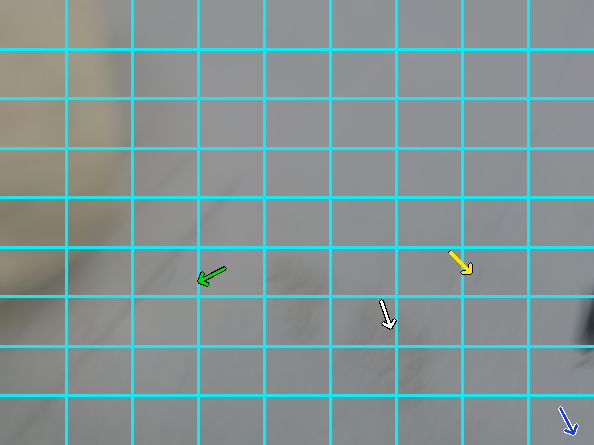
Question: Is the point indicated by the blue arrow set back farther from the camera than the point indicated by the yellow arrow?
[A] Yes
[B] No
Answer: [B]

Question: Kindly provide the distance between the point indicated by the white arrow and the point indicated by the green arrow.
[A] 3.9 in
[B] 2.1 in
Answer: [B]

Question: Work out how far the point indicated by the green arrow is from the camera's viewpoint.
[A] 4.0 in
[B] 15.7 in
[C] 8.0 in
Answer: [C]

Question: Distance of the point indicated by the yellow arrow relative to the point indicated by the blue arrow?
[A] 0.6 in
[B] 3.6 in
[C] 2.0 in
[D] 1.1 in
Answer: [C]

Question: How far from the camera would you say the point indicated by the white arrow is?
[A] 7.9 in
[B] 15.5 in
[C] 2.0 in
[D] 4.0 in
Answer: [A]

